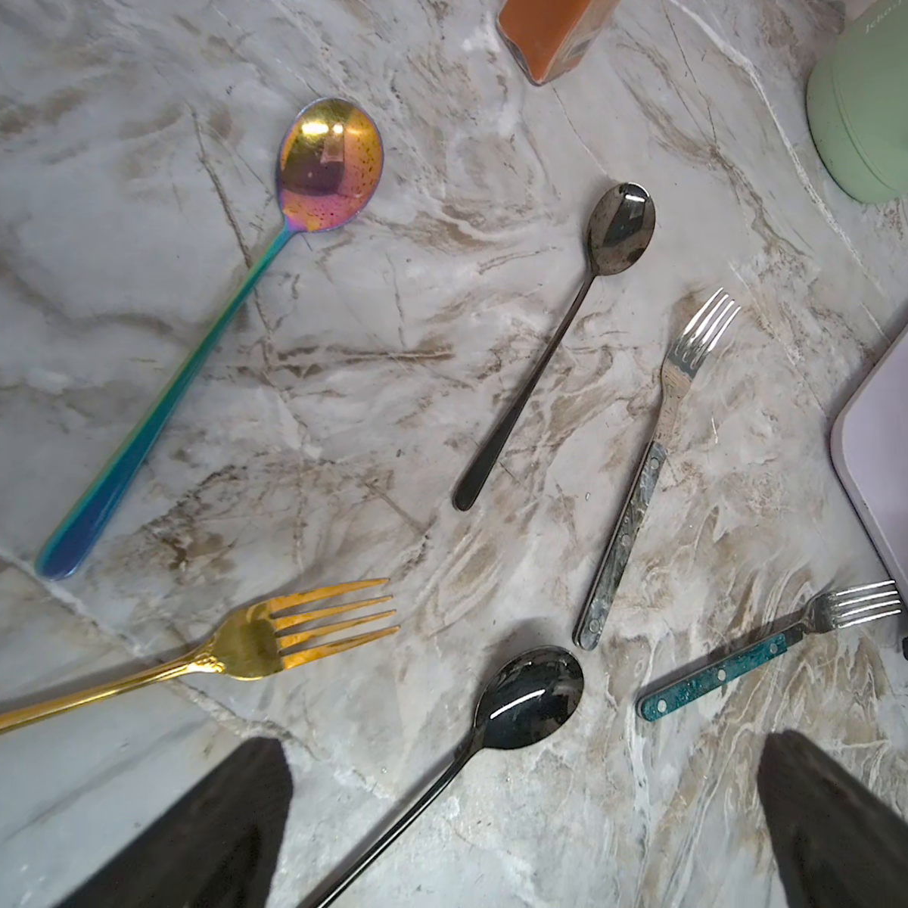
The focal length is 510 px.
Gripper's trailing side when heading for the gold fork seen at 251,651, camera view: left or right? -> right
Should a hand pushing the iridescent spoon seen at 332,159 toward the gripper rest on its left side, camera's view? -> yes
